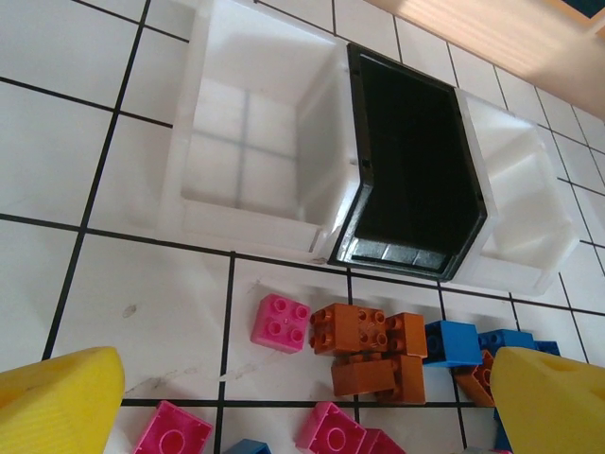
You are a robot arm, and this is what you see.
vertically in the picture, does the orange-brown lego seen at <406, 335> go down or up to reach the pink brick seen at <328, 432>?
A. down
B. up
A
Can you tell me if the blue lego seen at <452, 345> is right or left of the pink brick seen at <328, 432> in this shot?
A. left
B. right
B
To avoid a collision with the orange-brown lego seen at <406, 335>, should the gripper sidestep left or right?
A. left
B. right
A
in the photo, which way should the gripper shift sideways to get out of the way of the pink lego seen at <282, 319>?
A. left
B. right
B
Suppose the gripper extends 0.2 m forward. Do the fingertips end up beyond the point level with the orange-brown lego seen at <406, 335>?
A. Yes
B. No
A
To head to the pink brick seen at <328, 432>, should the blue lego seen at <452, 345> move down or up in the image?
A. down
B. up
A
